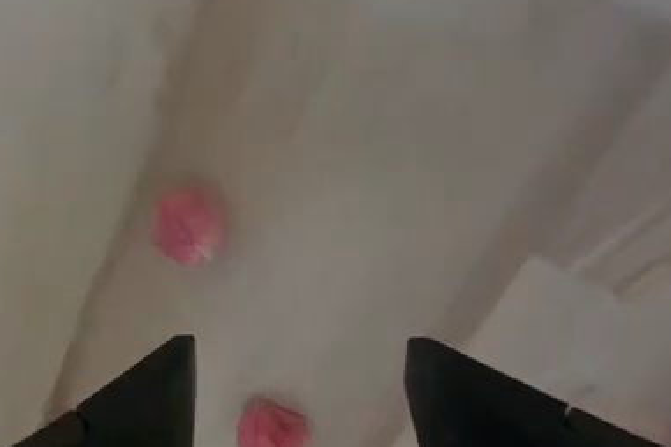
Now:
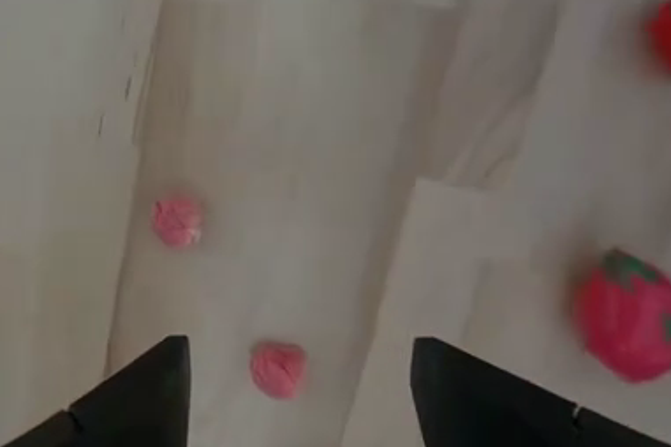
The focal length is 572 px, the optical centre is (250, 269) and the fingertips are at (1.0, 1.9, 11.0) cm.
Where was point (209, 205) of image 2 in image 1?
[231, 218]
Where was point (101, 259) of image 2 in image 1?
[78, 250]
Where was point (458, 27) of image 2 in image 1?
out of view
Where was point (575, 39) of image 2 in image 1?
out of view
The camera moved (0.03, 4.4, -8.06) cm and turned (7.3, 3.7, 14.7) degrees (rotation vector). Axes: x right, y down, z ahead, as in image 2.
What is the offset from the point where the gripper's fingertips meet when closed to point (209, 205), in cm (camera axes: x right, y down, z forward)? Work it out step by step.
In image 1: (231, 218)
Lens distortion: small
Without the rotation = (231, 218) rotated by (-7.3, -3.7, -14.7) degrees = (191, 301)
Disparity in y = 301 - 205 = 96 px
Pixels from centre = 301 - 269 = 32 px
Depth = (focal length · move down - pixels from centre · move ahead) / disparity = (572 · 4.4 - 32 · (-8.06)) / 96 = (2516.8 - (-257.92)) / 96 = 2774.72 / 96 = 28.9 cm
Right of the camera = (x - centre x) · depth / focal length = (209 - 250) · 28.9 / 572 = -2.1 cm
Down from the camera = (y - centre y) · depth / focal length = (205 - 269) · 28.9 / 572 = -3.2 cm
From the fingertips = (right, down, depth) - fingertips = (-2.1, -3.2, 28.9) - (1.0, 1.9, 11.0) = (-3.1, -5.1, 17.9) cm
Would the fingertips close on that exact spot? no
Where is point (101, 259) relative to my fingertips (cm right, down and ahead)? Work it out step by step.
In image 1: (78, 250)
Lens distortion: small
Without the rotation = (78, 250) rotated by (-7.3, -3.7, -14.7) degrees = (46, 373)
Disparity in y = 373 - 259 = 114 px
Pixels from centre = 373 - 269 = 104 px
Depth = (focal length · move down - pixels from centre · move ahead) / disparity = (572 · 4.4 - 104 · (-8.06)) / 114 = (2516.8 - (-838.24)) / 114 = 3355.04 / 114 = 29.4 cm
Right of the camera = (x - centre x) · depth / focal length = (101 - 250) · 29.4 / 572 = -7.7 cm
Down from the camera = (y - centre y) · depth / focal length = (259 - 269) · 29.4 / 572 = -0.5 cm
From the fingertips = (right, down, depth) - fingertips = (-7.7, -0.5, 29.4) - (1.0, 1.9, 11.0) = (-8.7, -2.4, 18.4) cm
Would the fingertips close on that exact spot? no
